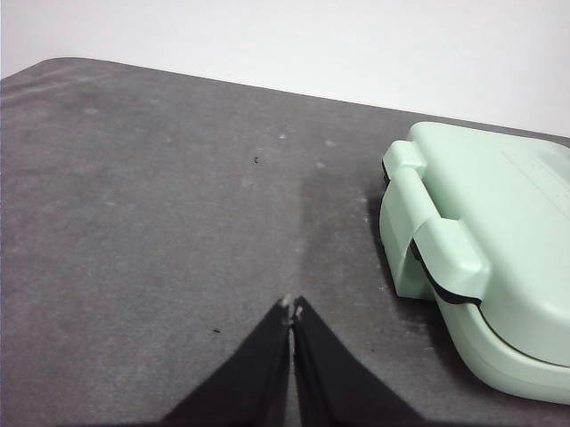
Question: What's the distance from my viewpoint to pixel 427,221? Report lengths in m. Format: JSON
Answer: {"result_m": 0.26}

Question: What's the distance from my viewpoint to pixel 375,151? Report lengths in m. Format: JSON
Answer: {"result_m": 0.54}

Question: What's the distance from my viewpoint to pixel 400,127? Report lengths in m. Format: JSON
Answer: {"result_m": 0.63}

Question: What's the distance from my viewpoint to pixel 528,356? Report lengths in m. Format: JSON
Answer: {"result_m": 0.20}

Question: What's the distance from my viewpoint to pixel 551,317? Report lengths in m. Format: JSON
Answer: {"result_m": 0.19}

Question: What's the distance from my viewpoint to pixel 210,169? Report lengths in m. Format: JSON
Answer: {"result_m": 0.42}

Question: Need depth of pixel 493,237 from the camera. Report lengths in m. Format: JSON
Answer: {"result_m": 0.23}

